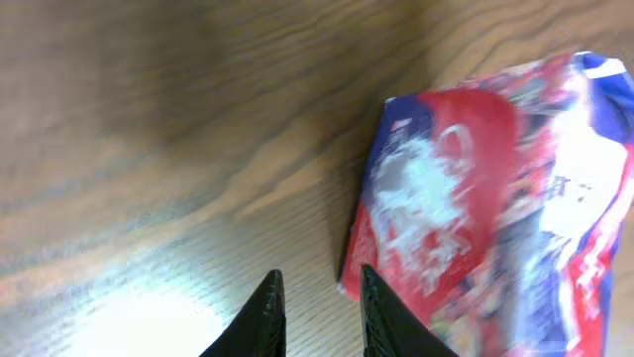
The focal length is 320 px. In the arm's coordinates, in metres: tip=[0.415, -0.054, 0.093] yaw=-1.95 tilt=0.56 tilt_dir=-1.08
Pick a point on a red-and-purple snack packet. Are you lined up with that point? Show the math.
Red-and-purple snack packet: pixel (466, 188)
Going straight down, the gripper lands at: (250, 235)
Offset right in the image ≈ 0.076 m
Offset up in the image ≈ 0.030 m
Image right, in the arm's axes = (cos(yaw), sin(yaw)) = (cos(-1.95), sin(-1.95)) = (-0.370, -0.929)
Image up, in the arm's axes = (-sin(yaw), cos(yaw)) = (0.929, -0.370)
Move = offset right * image right + offset up * image up = 0.076 * (-0.370, -0.929) + 0.030 * (0.929, -0.370) = (0.000, -0.082) m
New position = tip + move = (0.415, -0.054) + (0.000, -0.082) = (0.415, -0.136) m
Distance to move = sqrt(0.000^2 + (-0.082)^2) = 0.082 m
Lined up (within 0.02 m)? 0.082 >= 0.02, so no
